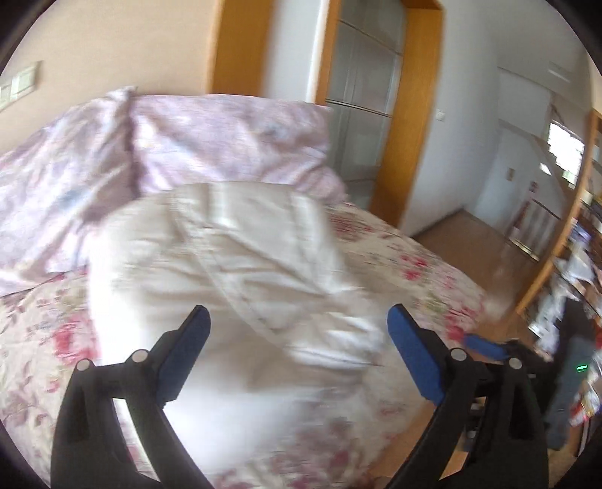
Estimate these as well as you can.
- the bed near x=406, y=260 / the spot at pixel x=144, y=172 distance: 0.598 metres
- the wooden floor near x=470, y=241 distance from the spot at pixel x=448, y=157: 1.257 metres
- the bed near x=406, y=260 depth estimate: 0.466 metres
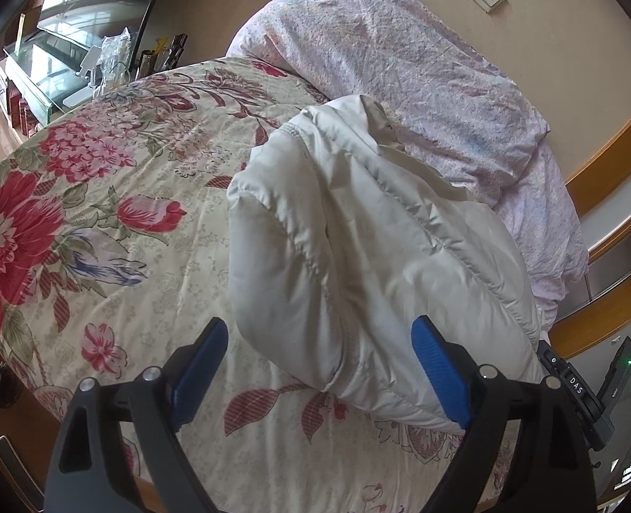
- the floral bedspread near x=112, y=213 / the spot at pixel x=394, y=88 distance: 0.459 metres
- the spot at pixel x=280, y=351 distance from the spot at pixel x=154, y=286: 0.080 metres
- the floral bedspread near x=112, y=213 depth estimate: 0.124 metres
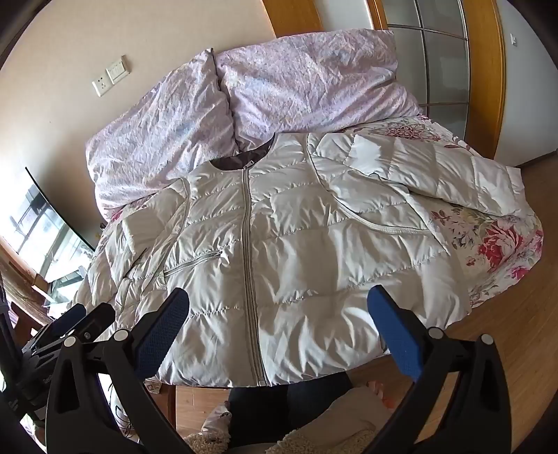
- the spot at pixel x=400, y=291 / the zip near x=247, y=244 distance: 0.209 metres
- the spot at pixel x=317, y=230 distance from the spot at pixel x=120, y=171: 0.703 metres
- the zip near x=247, y=244 depth estimate: 0.300 metres
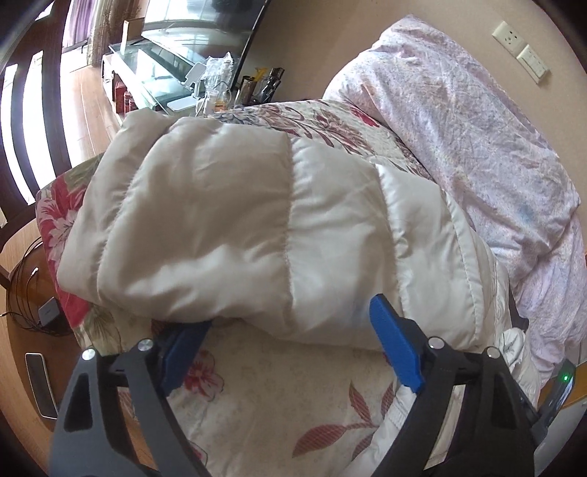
- the spot at pixel x=286, y=417 / the spot at pixel x=138, y=150 distance: 0.182 metres
- the floral bedspread near x=279, y=396 distance from the spot at pixel x=160, y=363: 0.076 metres
- the floral bedspread near x=279, y=396 depth estimate: 0.107 metres
